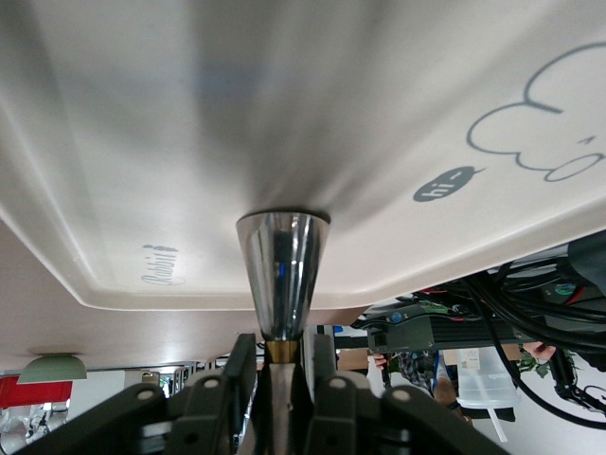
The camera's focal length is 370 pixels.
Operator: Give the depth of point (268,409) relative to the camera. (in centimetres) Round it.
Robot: 13cm
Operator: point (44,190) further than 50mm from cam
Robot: yes
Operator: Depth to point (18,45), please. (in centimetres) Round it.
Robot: 7cm
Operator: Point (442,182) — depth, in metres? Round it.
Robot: 0.14m
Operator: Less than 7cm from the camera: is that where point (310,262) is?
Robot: no
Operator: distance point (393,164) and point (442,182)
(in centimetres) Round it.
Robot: 3cm
